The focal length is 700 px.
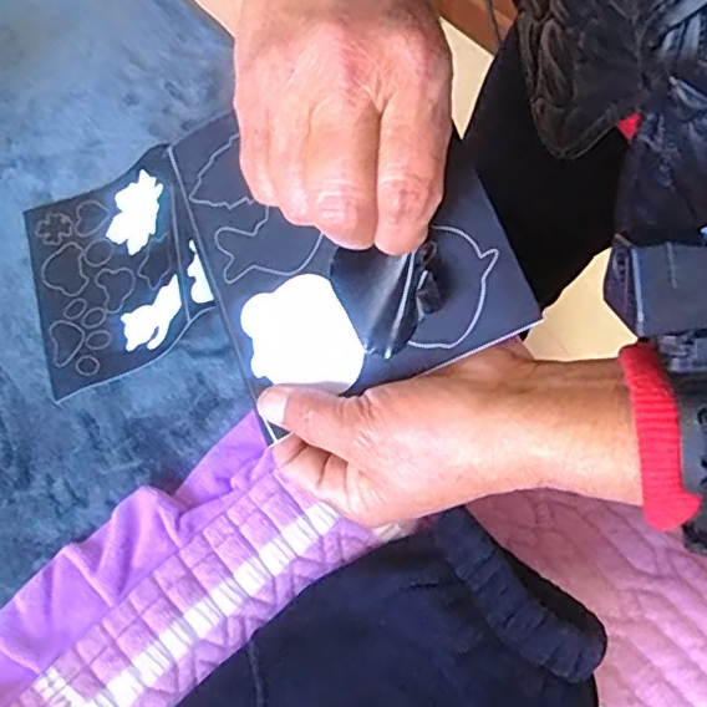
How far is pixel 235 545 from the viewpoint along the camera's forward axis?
1.338ft

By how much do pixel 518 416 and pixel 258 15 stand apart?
16.0 centimetres

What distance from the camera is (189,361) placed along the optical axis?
450 mm

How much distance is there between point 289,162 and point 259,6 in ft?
0.179

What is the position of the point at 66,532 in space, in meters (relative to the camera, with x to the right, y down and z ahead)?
(-0.171, 0.107, 0.416)

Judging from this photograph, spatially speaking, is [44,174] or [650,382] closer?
[650,382]

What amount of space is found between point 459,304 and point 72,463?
285 millimetres

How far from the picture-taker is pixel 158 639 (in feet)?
1.281

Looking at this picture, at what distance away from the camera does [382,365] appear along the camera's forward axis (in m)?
0.278

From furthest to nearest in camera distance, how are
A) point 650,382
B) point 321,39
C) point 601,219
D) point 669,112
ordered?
point 601,219 > point 669,112 > point 650,382 > point 321,39

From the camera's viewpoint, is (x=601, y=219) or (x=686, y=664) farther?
(x=601, y=219)

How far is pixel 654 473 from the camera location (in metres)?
0.230

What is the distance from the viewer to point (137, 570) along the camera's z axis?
1.314 ft

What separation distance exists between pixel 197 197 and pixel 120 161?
0.756 feet

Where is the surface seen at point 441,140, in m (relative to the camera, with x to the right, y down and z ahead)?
(0.027, -0.065, 0.211)

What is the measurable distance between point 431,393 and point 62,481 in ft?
0.907

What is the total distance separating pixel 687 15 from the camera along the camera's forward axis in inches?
9.15

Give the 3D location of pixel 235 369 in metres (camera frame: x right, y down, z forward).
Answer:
(-0.075, 0.010, 0.446)

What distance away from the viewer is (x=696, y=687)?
1.251 ft

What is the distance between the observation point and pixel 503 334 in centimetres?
26.0

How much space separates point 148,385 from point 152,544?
0.331ft

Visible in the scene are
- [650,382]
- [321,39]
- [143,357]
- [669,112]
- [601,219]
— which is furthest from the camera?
[601,219]

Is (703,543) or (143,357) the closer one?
(703,543)
